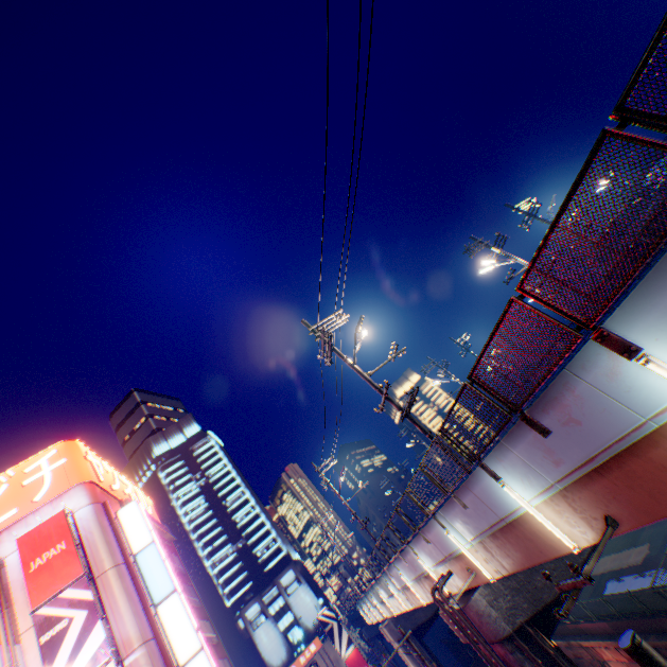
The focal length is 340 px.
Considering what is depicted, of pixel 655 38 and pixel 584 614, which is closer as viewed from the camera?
pixel 655 38

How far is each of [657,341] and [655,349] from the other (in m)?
0.12

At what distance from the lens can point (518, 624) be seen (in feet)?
38.8

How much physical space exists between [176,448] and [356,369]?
8038 cm

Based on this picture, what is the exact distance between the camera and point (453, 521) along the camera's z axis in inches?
451

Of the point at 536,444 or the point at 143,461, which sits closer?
the point at 536,444

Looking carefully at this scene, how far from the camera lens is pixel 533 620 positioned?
13.0m

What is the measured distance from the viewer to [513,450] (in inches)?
299

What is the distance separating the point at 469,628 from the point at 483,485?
25.4 ft

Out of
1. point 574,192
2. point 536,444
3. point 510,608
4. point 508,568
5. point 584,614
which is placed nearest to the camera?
point 574,192

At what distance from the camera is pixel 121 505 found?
26.5m

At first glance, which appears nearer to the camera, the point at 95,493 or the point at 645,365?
the point at 645,365

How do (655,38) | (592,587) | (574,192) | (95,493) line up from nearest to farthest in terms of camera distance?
(655,38) < (574,192) < (95,493) < (592,587)

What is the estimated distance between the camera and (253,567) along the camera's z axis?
64.0m

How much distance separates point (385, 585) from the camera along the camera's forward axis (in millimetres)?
24333

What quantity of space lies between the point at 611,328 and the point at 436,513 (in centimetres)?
984

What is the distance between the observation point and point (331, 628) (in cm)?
3814

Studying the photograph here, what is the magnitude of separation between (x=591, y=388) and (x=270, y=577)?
74.5 metres

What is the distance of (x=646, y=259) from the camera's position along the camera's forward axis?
4102mm

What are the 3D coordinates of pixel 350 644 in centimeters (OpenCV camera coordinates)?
(189, 3482, 3782)

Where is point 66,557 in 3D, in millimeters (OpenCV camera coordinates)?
(-15350, 12859, 19388)

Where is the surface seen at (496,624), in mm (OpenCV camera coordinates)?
(5722, 10195, 11855)

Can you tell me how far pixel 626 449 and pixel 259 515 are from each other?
251ft
